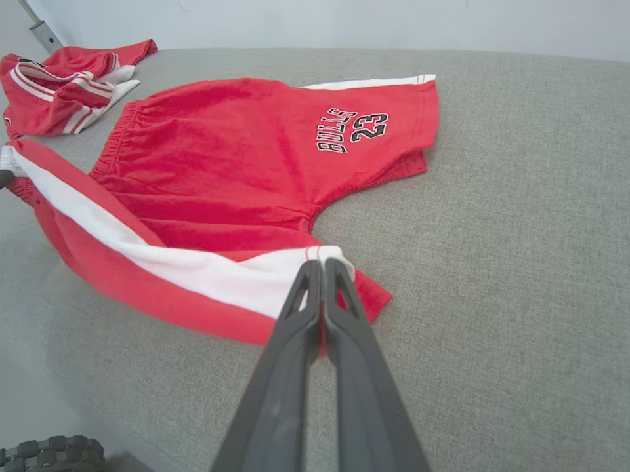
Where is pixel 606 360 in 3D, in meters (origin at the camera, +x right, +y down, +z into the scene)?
(0.154, 0.066, 0.158)

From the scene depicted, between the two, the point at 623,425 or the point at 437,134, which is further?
the point at 437,134

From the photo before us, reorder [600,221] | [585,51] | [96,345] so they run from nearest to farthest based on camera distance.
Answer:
[600,221]
[96,345]
[585,51]

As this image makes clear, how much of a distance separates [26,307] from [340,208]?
296 mm

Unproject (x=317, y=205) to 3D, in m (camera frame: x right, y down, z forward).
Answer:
(0.002, -0.023, 0.244)

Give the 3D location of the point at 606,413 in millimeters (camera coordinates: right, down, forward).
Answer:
(146, 90, 148)

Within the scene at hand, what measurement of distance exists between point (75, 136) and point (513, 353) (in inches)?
20.24

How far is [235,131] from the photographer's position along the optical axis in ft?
0.977

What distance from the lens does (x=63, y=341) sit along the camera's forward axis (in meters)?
0.266

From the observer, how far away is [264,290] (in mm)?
133

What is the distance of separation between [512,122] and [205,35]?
68.4cm

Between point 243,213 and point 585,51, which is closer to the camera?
point 243,213

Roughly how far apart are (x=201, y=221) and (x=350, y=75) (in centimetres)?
23.3

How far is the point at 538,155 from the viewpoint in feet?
0.765

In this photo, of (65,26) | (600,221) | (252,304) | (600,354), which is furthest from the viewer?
(65,26)

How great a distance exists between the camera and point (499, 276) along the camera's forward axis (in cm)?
19.2

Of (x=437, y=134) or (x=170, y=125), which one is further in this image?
(x=170, y=125)

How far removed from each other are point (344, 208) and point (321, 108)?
11.3 centimetres

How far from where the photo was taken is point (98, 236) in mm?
175

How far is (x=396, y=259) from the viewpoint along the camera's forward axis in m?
0.213

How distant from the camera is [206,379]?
216mm

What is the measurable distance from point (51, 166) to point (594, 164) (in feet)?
1.237

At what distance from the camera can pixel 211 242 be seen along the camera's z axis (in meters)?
0.237
